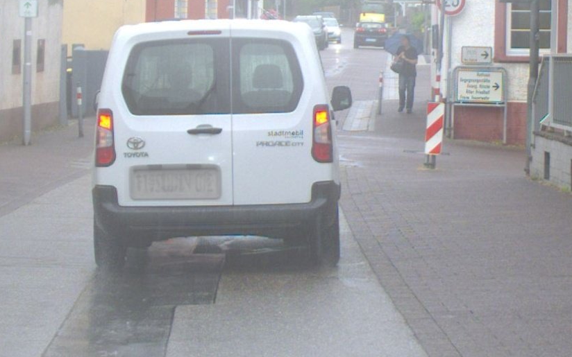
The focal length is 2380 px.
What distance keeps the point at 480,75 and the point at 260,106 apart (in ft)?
96.2

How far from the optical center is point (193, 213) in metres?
16.5

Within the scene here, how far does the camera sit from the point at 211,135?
16.4 meters

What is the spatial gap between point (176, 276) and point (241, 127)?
112 cm

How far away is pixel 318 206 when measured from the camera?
16.4m

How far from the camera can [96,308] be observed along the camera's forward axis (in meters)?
16.5

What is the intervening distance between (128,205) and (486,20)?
97.3ft

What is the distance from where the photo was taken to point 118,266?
16.4 m

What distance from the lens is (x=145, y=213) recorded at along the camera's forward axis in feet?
53.7

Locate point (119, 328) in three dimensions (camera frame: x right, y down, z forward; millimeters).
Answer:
(-1145, 1024, 16333)

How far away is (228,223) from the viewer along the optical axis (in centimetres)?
1632

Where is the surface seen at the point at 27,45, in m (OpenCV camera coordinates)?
(-4.24, -2.17, 38.92)

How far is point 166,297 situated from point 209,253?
1.37ft

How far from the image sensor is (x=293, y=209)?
16.4 meters

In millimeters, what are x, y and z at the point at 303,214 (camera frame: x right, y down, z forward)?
(122, 247, 16368)

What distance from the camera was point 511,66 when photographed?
148ft
